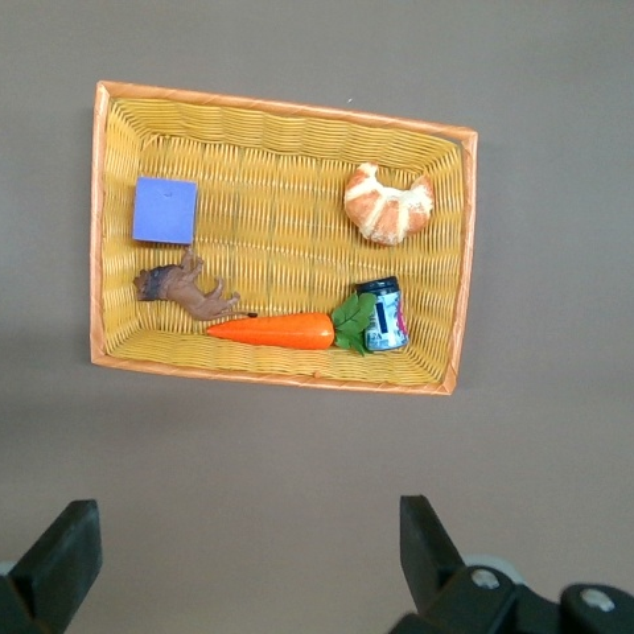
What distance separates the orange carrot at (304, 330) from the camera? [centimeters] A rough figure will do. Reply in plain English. From where the picture was taken, the orange carrot at (304, 330) is about 57 cm away.
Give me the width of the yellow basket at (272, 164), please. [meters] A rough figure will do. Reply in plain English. Edge to edge, the yellow basket at (272, 164) spans 0.40 m.
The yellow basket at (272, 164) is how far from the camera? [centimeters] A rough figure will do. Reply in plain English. Seen from the camera, the yellow basket at (272, 164) lies at a depth of 58 cm.
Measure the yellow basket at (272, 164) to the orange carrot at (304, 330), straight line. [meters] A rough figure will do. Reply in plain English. The 3D distance between the yellow basket at (272, 164) and the orange carrot at (304, 330) comes to 0.19 m.
